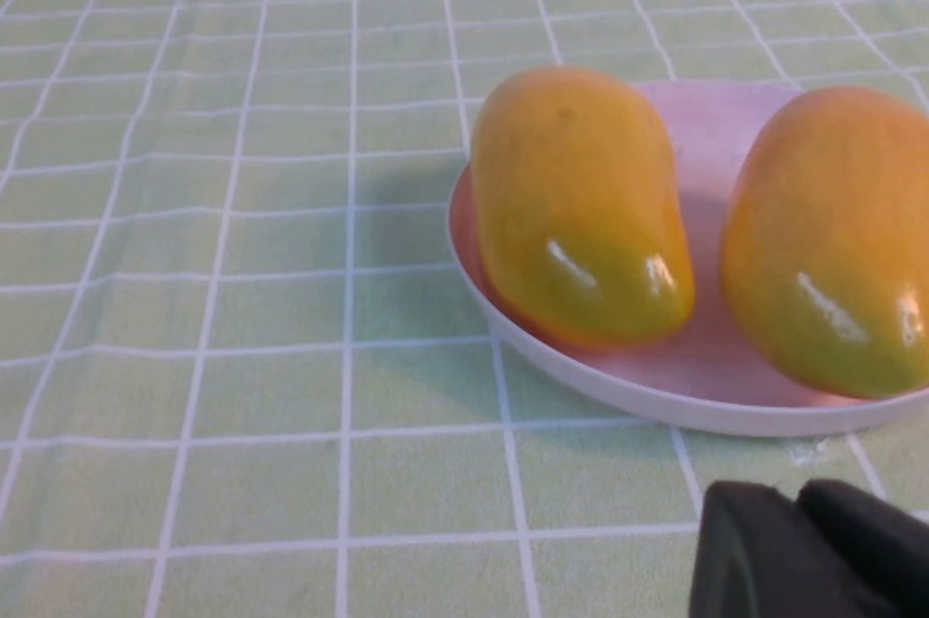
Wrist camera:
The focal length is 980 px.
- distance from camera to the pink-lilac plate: 27.4 centimeters
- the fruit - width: 6.0 centimeters
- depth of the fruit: 28.3 centimeters
